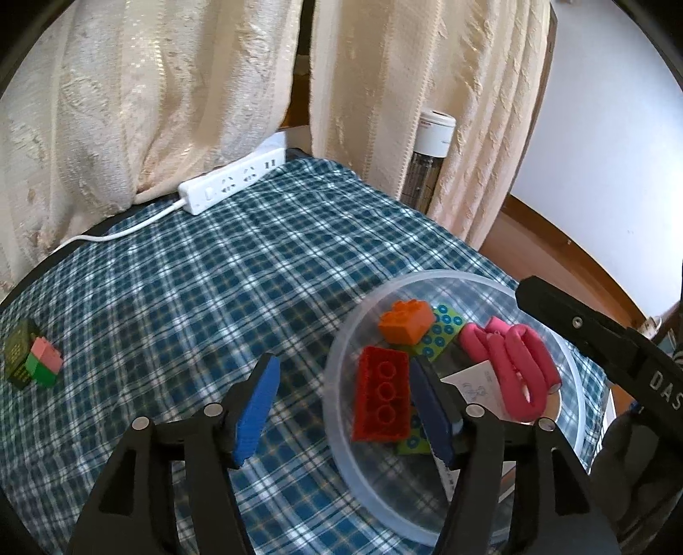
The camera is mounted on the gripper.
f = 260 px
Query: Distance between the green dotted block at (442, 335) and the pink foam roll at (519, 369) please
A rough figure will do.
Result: ~3 inches
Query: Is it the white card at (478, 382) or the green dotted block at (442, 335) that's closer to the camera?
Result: the white card
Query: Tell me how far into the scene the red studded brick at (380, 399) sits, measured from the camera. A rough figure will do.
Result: ~6 inches
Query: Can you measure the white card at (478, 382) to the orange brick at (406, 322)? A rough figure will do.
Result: ~3 inches
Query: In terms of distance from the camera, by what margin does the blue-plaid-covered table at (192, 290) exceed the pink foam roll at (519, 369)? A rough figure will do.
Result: ~3 inches
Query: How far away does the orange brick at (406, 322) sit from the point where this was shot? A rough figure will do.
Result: ~7 inches
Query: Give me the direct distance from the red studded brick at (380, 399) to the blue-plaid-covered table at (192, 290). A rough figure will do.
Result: ~8 inches
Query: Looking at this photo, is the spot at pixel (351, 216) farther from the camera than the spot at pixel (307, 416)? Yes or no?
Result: yes
